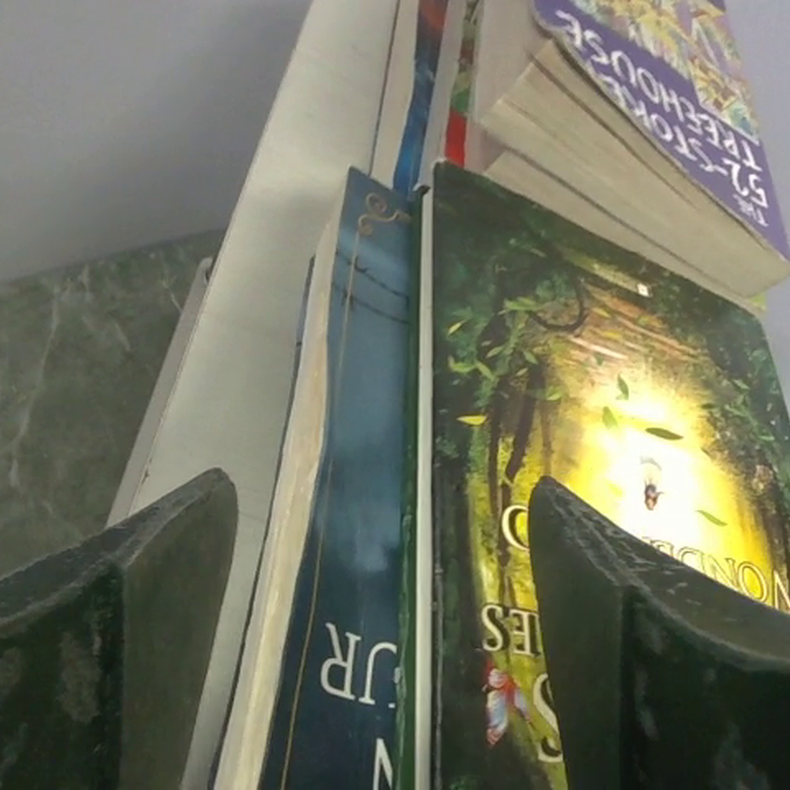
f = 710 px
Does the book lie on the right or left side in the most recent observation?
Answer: Right
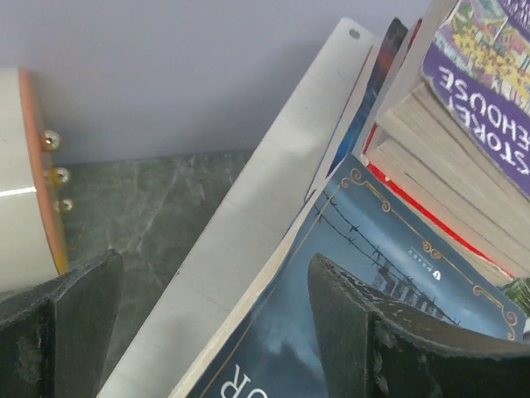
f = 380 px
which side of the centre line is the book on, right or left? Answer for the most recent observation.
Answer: Right
